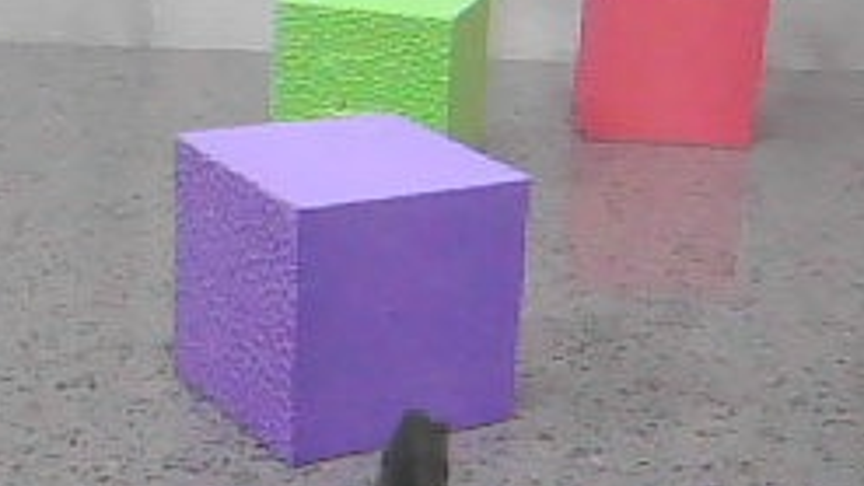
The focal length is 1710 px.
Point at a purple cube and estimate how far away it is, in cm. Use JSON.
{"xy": [348, 298], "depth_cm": 36.3}
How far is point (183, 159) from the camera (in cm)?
39.3
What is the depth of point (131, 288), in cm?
47.0
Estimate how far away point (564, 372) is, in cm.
43.0
